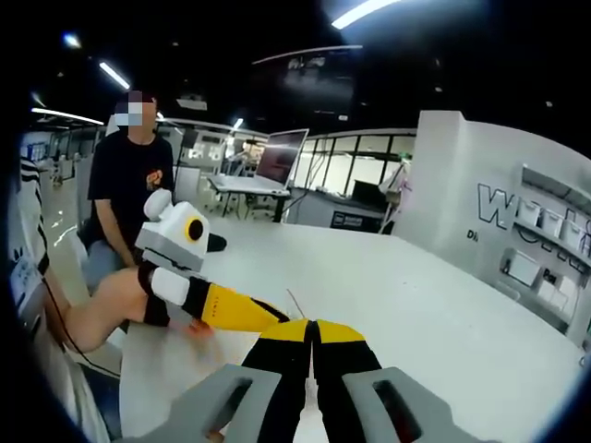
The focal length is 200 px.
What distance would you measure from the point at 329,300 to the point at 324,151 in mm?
4744

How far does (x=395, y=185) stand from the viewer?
2523 mm

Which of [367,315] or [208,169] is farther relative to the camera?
[208,169]

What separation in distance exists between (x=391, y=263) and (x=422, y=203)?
220.3 centimetres

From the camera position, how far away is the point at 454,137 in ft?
6.22

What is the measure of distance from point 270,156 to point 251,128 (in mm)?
4680

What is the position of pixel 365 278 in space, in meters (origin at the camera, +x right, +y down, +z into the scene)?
(0.159, 0.126, 0.475)

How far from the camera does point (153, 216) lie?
5.79 inches

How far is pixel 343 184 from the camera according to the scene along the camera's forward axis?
4.20m

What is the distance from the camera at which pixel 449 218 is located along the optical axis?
2041mm

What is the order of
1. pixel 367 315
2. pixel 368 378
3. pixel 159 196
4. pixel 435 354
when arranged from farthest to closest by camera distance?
pixel 367 315
pixel 435 354
pixel 159 196
pixel 368 378

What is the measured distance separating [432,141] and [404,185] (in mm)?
834

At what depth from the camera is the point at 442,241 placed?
82.61 inches

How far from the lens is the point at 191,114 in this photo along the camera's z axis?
385.9cm

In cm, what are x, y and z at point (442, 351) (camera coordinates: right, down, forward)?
(24.4, 21.4, 22.5)

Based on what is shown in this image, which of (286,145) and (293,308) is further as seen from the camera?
(286,145)

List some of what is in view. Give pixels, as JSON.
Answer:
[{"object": "seated person", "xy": [125, 185]}]

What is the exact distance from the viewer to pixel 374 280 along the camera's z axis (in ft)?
1.56
